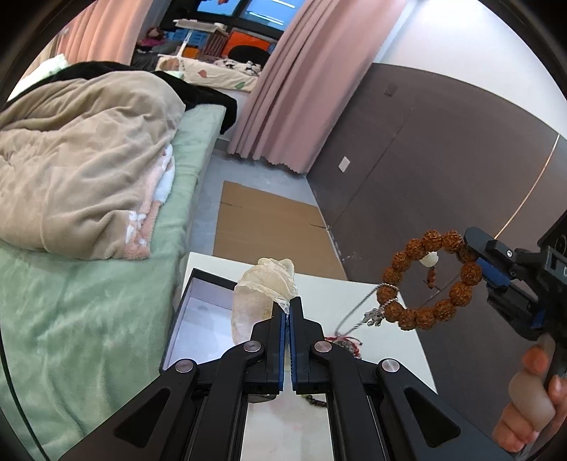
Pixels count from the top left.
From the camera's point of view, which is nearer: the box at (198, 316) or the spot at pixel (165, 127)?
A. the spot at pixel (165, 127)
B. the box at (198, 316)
B.
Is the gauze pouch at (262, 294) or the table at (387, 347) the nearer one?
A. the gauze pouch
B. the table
A.
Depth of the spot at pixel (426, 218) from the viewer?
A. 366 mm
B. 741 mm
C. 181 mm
B.
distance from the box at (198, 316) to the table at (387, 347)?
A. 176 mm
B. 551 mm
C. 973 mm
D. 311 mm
D.
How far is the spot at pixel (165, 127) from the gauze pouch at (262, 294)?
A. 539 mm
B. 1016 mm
A.
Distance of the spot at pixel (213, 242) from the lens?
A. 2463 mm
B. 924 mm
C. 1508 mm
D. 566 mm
B.
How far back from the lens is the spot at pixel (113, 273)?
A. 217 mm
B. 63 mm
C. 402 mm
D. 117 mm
A.
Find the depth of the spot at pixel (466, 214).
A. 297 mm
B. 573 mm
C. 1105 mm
B.
